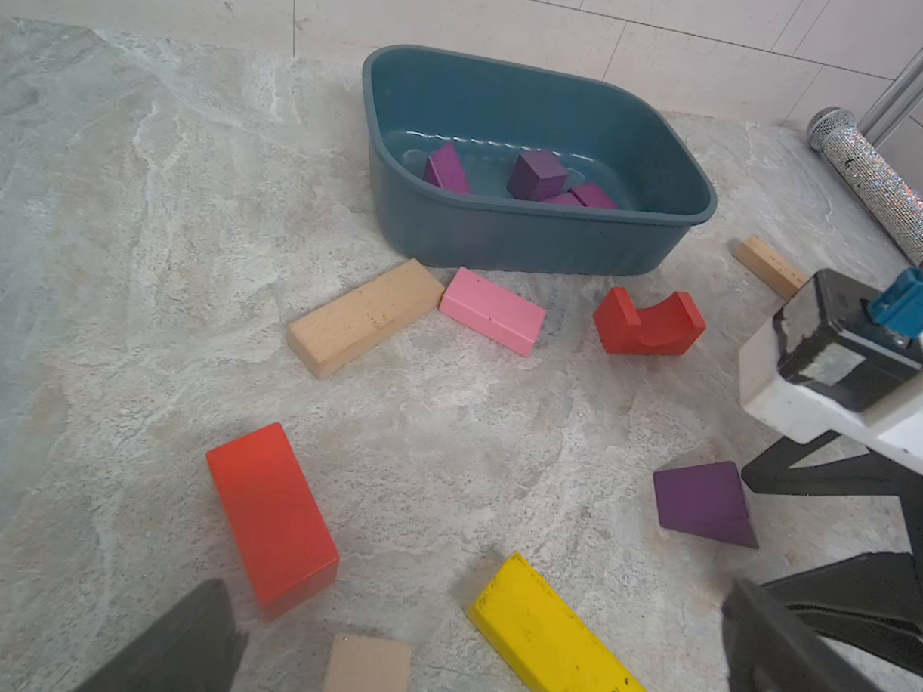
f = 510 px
Image up/down needed from the tool axis for the yellow bar at (584, 686): down
fingers to the yellow bar at (584, 686) forward along the gripper's axis (inches): 1.9
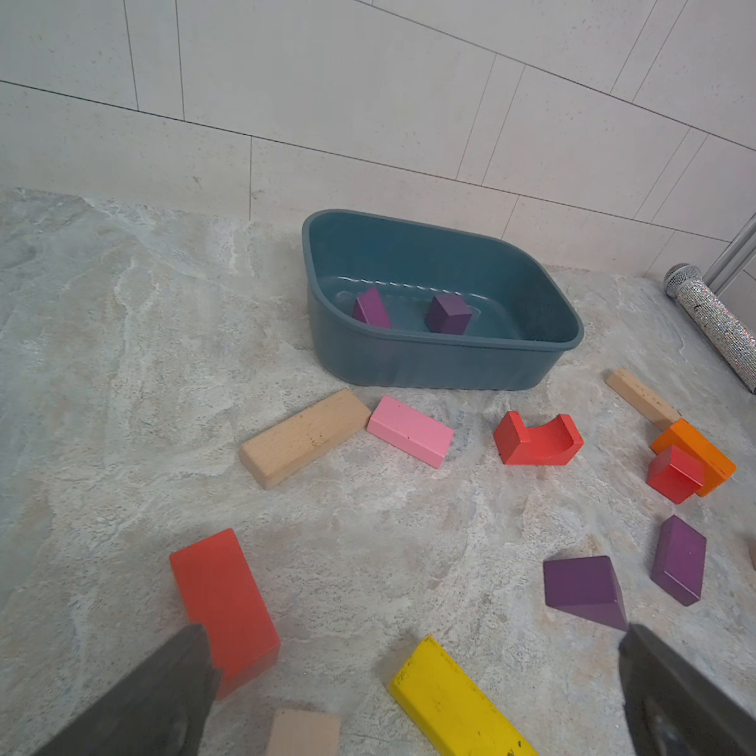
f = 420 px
Image up/down needed from the tool axis for the yellow bar at (431, 688): down
fingers to the red block at (675, 470) forward along the gripper's axis (inches): 9.0
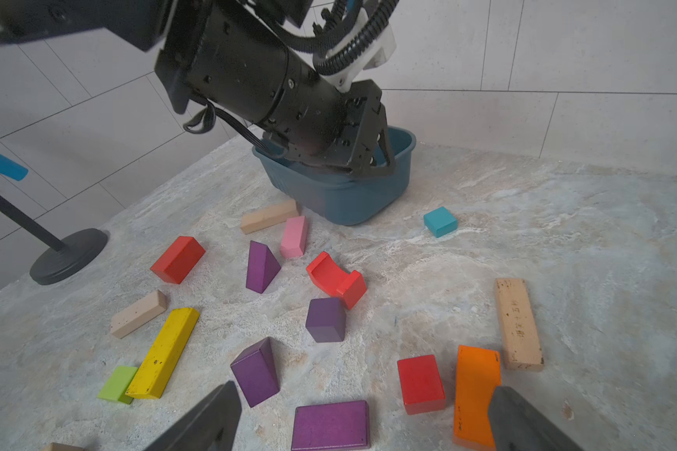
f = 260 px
Image up/down needed from the tool axis for the rectangular purple wooden brick at (331, 427): down
fingers to the dark teal storage bin at (347, 202) forward along the gripper's axis (inches): 9.2
